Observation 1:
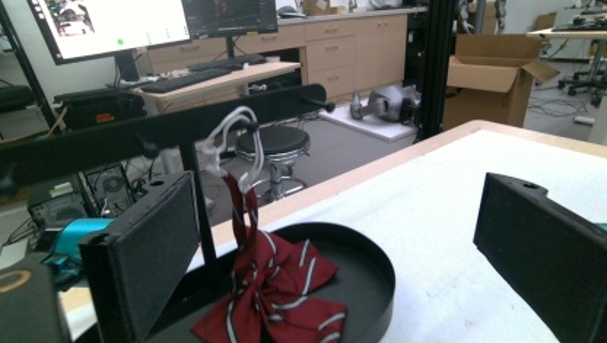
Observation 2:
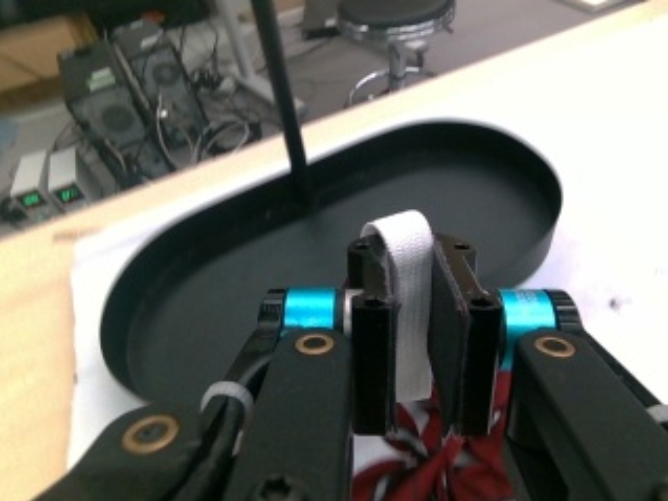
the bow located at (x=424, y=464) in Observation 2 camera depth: 8.1 in
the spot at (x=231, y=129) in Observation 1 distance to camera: 9.5 in
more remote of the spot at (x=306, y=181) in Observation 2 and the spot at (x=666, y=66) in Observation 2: The spot at (x=666, y=66) in Observation 2
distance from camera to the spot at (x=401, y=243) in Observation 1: 14.5 in
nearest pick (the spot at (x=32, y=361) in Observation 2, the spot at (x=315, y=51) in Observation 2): The spot at (x=32, y=361) in Observation 2
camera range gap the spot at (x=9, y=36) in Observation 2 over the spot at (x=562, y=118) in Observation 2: 62.0 in
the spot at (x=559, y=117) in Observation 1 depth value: 97.0 in
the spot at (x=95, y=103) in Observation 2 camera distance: 50.7 in
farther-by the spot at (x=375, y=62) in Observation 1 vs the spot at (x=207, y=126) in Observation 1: 124.5 in
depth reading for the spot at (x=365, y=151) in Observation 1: 86.4 in
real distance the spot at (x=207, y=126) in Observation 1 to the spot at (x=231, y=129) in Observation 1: 0.7 in
